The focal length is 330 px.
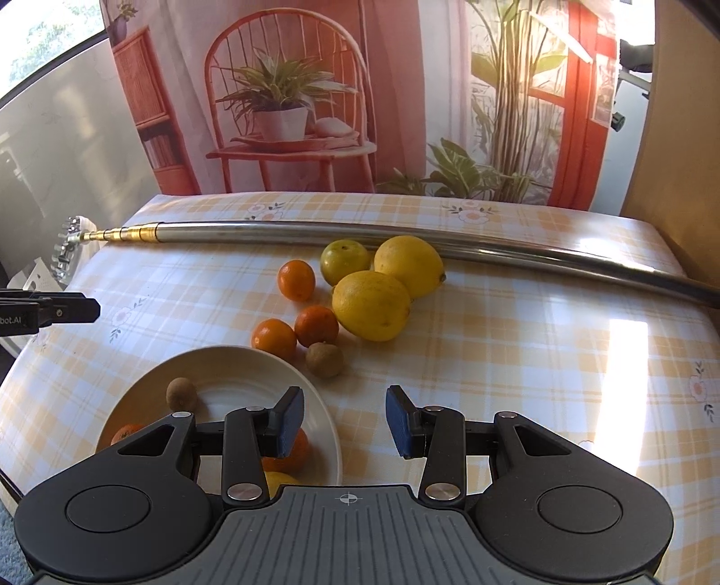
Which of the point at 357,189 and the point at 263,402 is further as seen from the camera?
the point at 357,189

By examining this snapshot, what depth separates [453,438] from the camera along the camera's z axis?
77mm

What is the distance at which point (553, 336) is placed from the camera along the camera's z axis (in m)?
0.256

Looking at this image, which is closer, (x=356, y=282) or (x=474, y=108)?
(x=356, y=282)

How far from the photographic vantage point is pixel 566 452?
0.212ft

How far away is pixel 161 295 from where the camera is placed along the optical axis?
1.178 feet

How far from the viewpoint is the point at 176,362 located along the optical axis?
0.847ft

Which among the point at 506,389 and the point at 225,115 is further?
the point at 225,115

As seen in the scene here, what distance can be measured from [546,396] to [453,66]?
0.598 metres

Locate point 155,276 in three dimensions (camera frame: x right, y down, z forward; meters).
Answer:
(-0.246, -0.050, 0.388)

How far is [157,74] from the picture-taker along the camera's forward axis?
0.626 meters

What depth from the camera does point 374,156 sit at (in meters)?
0.702

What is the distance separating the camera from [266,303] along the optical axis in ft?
1.071

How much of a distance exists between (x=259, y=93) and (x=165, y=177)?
46.4cm

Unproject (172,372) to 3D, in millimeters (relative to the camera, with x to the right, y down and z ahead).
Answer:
(-146, 49, 257)

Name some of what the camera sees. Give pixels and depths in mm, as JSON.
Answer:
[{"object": "telescopic metal pole", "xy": [315, 234], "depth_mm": 362}, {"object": "small brown fruit", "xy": [181, 395], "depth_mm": 237}, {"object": "cream plate", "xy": [234, 365], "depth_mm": 257}, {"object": "checked tablecloth", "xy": [518, 342], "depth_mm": 258}, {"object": "green-yellow fruit", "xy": [345, 262], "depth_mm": 301}]

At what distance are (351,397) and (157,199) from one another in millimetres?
589

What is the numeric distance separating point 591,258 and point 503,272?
104 millimetres
